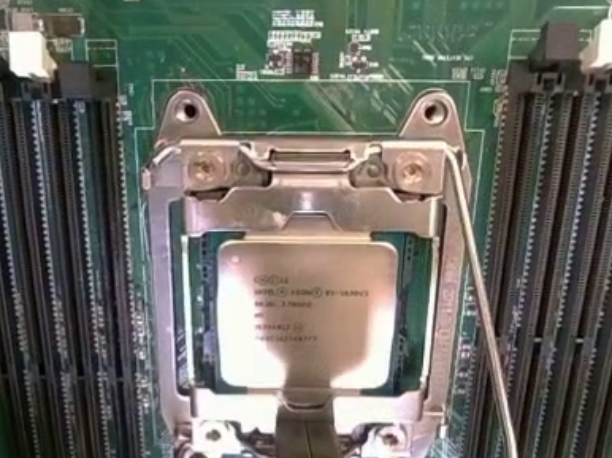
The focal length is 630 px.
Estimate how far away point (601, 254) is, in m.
0.147
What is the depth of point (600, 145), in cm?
13.8
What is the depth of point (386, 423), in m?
0.163
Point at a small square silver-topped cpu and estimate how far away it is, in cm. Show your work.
Location: (305, 305)
Edge pixels: (216, 312), (395, 312)
Size in pixels = 395 - 216 = 179 px
Physical size ≈ 4.3 cm
Distance from the camera = focal length · physical size / size in pixels = 630 · 4.3 / 179 = 15.1 cm
